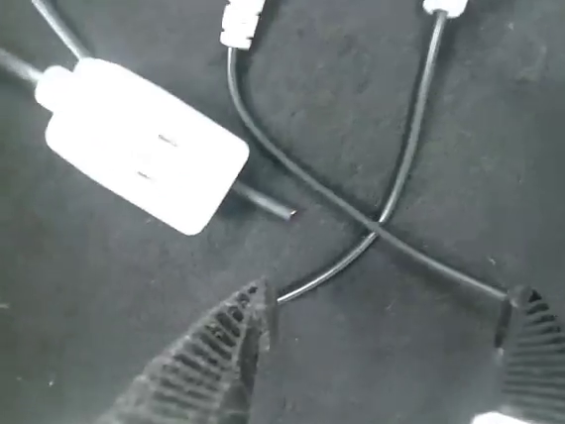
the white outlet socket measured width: 33 mm
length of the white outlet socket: 65 mm
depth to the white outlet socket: 130 mm
